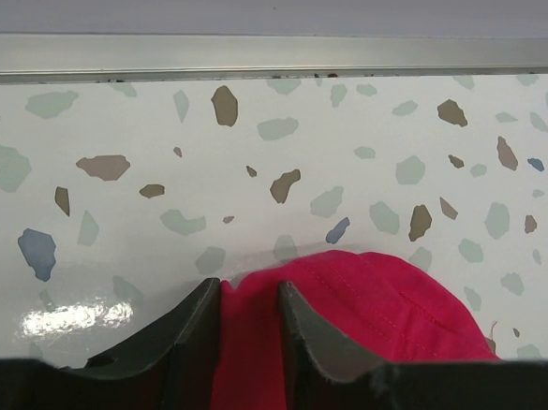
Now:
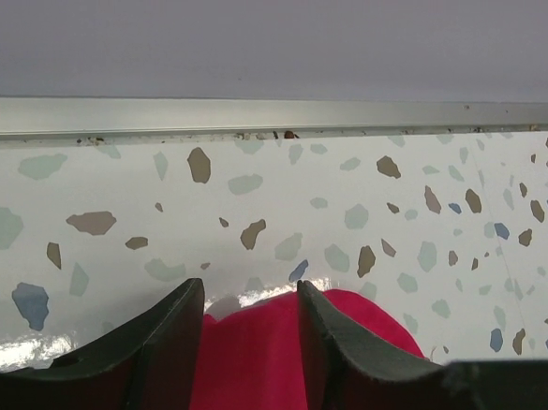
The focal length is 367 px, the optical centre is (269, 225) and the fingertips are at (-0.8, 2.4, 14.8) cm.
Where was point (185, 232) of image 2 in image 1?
[206, 181]
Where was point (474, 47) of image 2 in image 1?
out of view
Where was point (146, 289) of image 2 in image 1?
[162, 243]
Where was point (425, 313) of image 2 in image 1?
[492, 287]
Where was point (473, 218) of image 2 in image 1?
out of view
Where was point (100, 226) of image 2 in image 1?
[113, 170]
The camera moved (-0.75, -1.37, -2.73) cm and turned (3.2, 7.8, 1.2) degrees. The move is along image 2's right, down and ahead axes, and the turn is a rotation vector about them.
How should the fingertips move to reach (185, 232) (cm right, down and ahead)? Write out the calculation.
Same point in image 1: (206, 181)
Lens distortion: small
Corrected for the turn = (206, 181) rotated by (-3.2, -7.8, -1.2) degrees = (153, 202)
Disparity in x = 153 - 185 = -32 px
Pixels from centre = 153 - 269 = -116 px
Depth = (focal length × move right - pixels from centre × move ahead) / disparity = (367 × (-0.75) - (-116) × (-2.73)) / (-32) = (-275.25 - 316.68) / (-32) = -591.93 / (-32) = 18.5 cm
Right of the camera = (x - centre x) × depth / focal length = (185 - 269) × 18.5 / 367 = -4.2 cm
Down from the camera = (y - centre y) × depth / focal length = (232 - 225) × 18.5 / 367 = 0.4 cm
Offset = (right, down, depth) - fingertips = (-4.2, 0.4, 18.5) - (-0.8, 2.4, 14.8) = (-3.4, -2.0, 3.7) cm
Would the fingertips close on that exact spot? no
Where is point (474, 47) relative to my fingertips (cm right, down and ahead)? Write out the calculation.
Same point in image 1: out of view, so can't triangulate
Depth ≈ 23.5 cm
Right of the camera ≈ 13.4 cm
Down from the camera ≈ -11.6 cm
Offset = (right, down, depth) - fingertips = (13.4, -11.6, 23.5) - (-0.8, 2.4, 14.8) = (14.2, -14.0, 8.7) cm
Would the fingertips close on that exact spot? no
